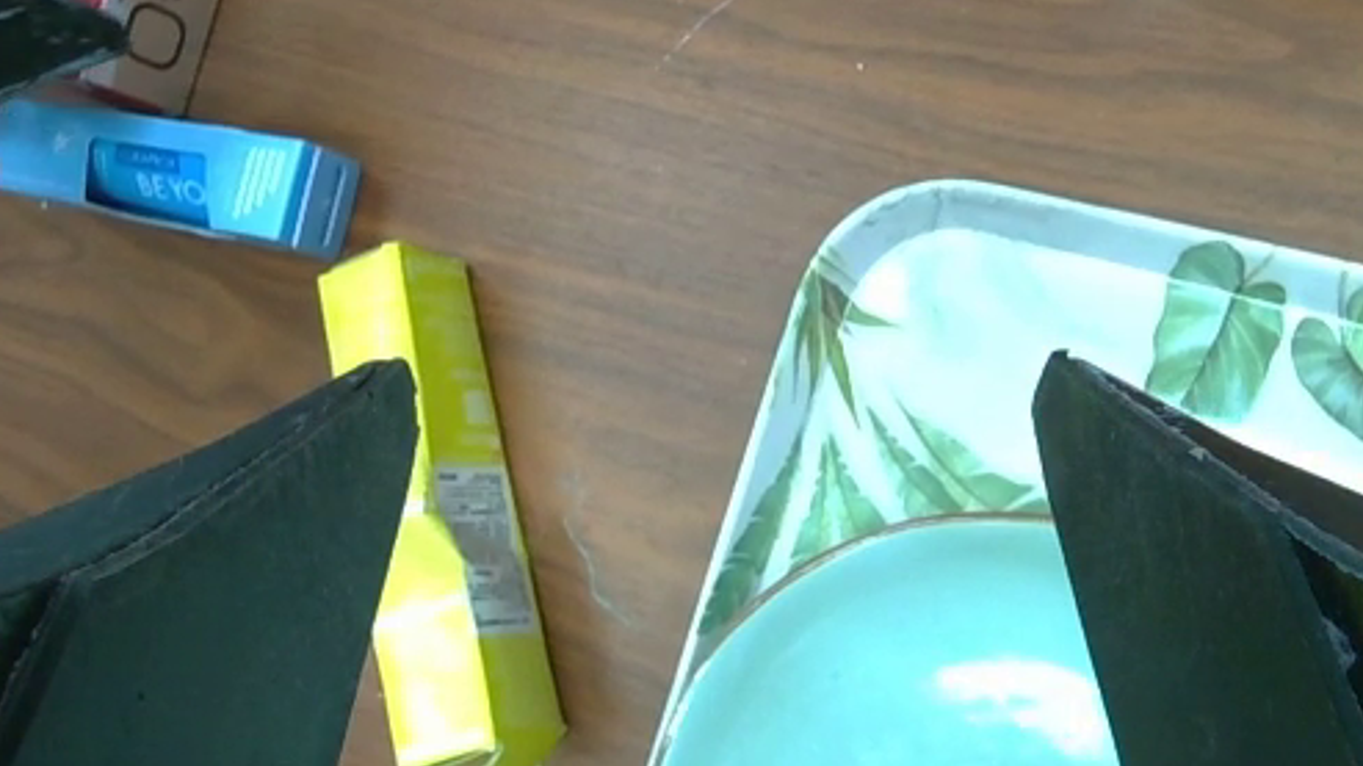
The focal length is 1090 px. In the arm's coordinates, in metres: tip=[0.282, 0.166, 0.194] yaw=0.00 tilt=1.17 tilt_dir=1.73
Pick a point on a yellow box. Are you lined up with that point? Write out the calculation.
Yellow box: at (454, 631)
Going straight down, the gripper lands at: (940, 463)
Offset right in the image ≈ -0.135 m
Offset up in the image ≈ -0.048 m
Image right, in the arm's axes = (cos(yaw), sin(yaw)) = (cos(0.00), sin(0.00)) = (1.000, 0.000)
Image up, in the arm's axes = (-sin(yaw), cos(yaw)) = (0.000, 1.000)
Move = offset right × image right + offset up × image up = -0.135 × (1.000, 0.000) + (-0.048) × (0.000, 1.000) = (-0.135, -0.048) m
Target = tip + move = (0.282, 0.166) + (-0.135, -0.048) = (0.147, 0.118) m
Length of the move = √((-0.135)² + (-0.048)²) = 0.143 m
Lined up (within 0.02 m)? 0.143 ≥ 0.02, so no
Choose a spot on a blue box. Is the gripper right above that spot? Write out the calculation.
Blue box: at (192, 175)
Going straight down, the gripper lands at: (940, 463)
Offset right in the image ≈ -0.259 m
Offset up in the image ≈ 0.105 m
Image right, in the arm's axes = (cos(yaw), sin(yaw)) = (cos(0.00), sin(0.00)) = (1.000, 0.000)
Image up, in the arm's axes = (-sin(yaw), cos(yaw)) = (0.000, 1.000)
Move = offset right × image right + offset up × image up = -0.259 × (1.000, 0.000) + 0.105 × (0.000, 1.000) = (-0.259, 0.105) m
Target = tip + move = (0.282, 0.166) + (-0.259, 0.105) = (0.023, 0.271) m
Length of the move = √((-0.259)² + 0.105²) = 0.279 m
Lined up (within 0.02 m)? 0.279 ≥ 0.02, so no
